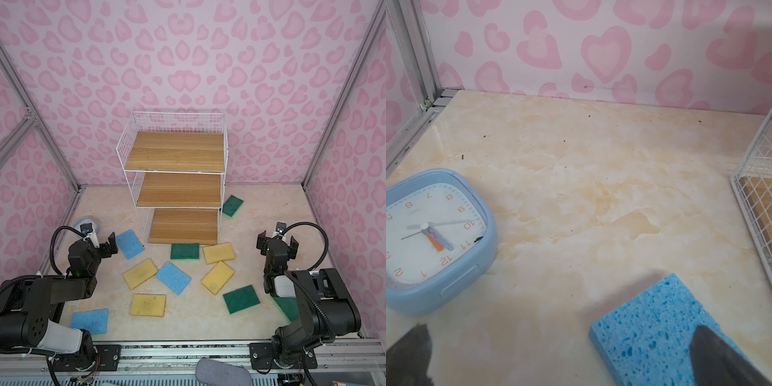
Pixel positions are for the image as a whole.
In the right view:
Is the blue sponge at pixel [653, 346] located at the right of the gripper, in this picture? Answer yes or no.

yes

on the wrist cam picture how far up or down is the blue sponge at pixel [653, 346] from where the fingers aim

7.3 centimetres down

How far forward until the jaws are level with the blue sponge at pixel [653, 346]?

4.6 centimetres

